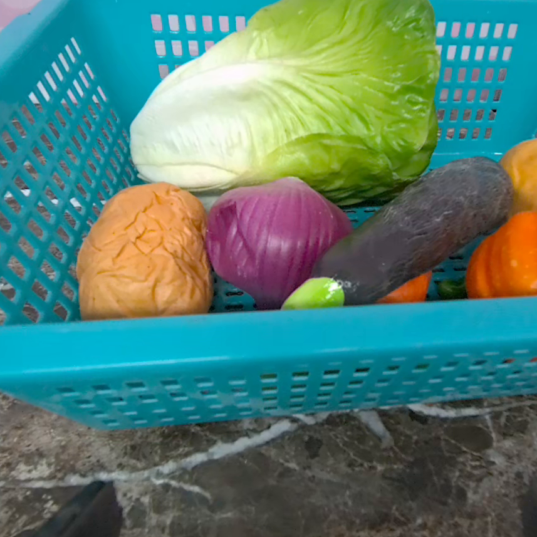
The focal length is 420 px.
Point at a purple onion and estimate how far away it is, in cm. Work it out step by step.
Pixel: (274, 225)
Opposite edges: (225, 279), (310, 187)
Size in pixels = sqrt((310 - 225)^2 + (279 - 187)^2) = 125 px
Real size ≈ 5.5 cm
Depth = focal length * real size / size in pixels = 420 * 5.5 / 125 = 18.5 cm
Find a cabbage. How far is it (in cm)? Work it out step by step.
Pixel: (307, 97)
Opposite edges: (166, 77), (436, 85)
Size in pixels = sqrt((436 - 166)^2 + (85 - 77)^2) = 270 px
Real size ≈ 15.2 cm
Depth = focal length * real size / size in pixels = 420 * 15.2 / 270 = 23.6 cm
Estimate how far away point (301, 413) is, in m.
0.19
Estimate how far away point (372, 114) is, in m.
0.22
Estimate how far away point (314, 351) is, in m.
0.10
